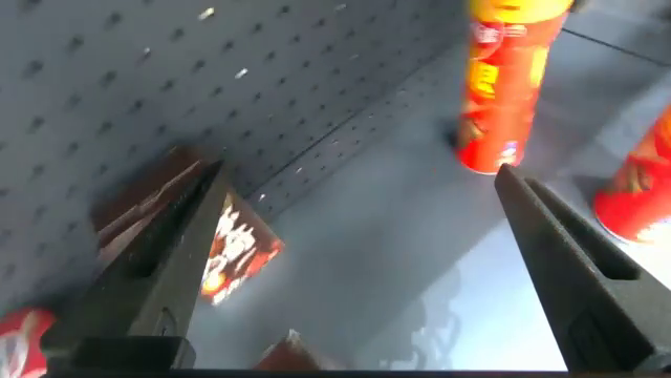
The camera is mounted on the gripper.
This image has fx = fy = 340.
Tell me the distance between the camera and the surface at <396, 320>.
(A) 304 mm (B) 153 mm (C) 603 mm (D) 1199 mm

A

the depth at the surface at <396, 321>?
(A) 303 mm (B) 156 mm (C) 80 mm (D) 590 mm

A

Would the surface at <629, 279> be more than 200 mm from the camera in this shot?
(A) Yes (B) No

B

camera to the surface at <540, 142> distance pls
(A) 368 mm (B) 580 mm (C) 234 mm

A

Pick the nearer of the surface at <574, 105> and the surface at <572, 335>.
(A) the surface at <572, 335> (B) the surface at <574, 105>

A

